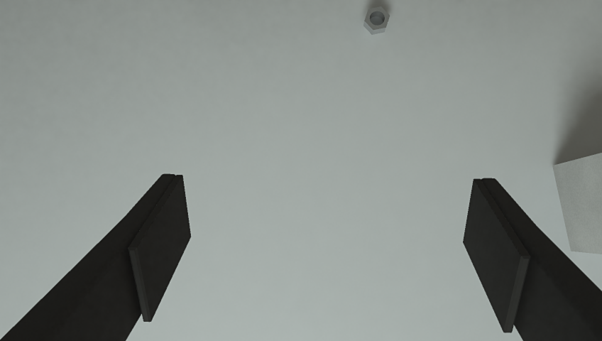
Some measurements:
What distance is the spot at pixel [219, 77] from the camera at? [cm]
27.2 centimeters.
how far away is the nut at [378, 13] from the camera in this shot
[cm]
That's 26.8 centimeters.
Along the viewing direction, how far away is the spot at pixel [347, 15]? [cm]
That's 27.3 centimeters.
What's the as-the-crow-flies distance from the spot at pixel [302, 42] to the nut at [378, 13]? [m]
Somewhere around 0.046 meters.
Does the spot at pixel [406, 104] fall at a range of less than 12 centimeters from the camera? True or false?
False
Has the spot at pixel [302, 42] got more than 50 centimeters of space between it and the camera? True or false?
False
